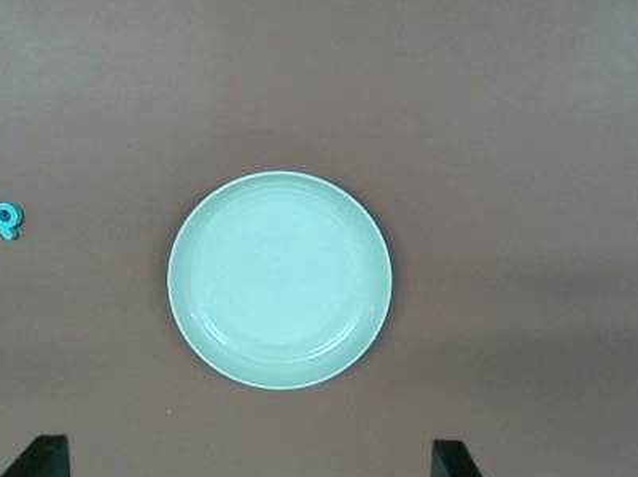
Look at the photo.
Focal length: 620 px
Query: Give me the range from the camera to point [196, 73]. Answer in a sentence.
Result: Point [196, 73] sits about 53.6 cm away.
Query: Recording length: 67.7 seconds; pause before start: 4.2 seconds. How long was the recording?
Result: 67.7 seconds
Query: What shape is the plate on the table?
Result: The plate is round.
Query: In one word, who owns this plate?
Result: Unknown
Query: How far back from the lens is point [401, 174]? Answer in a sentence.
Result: It's about 55.3 cm away.
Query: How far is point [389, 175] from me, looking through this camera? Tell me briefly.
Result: About 55.3 cm.
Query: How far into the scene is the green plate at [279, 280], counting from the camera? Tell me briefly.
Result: 56.4 cm.
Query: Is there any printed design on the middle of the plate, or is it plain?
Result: Plain, no printed design
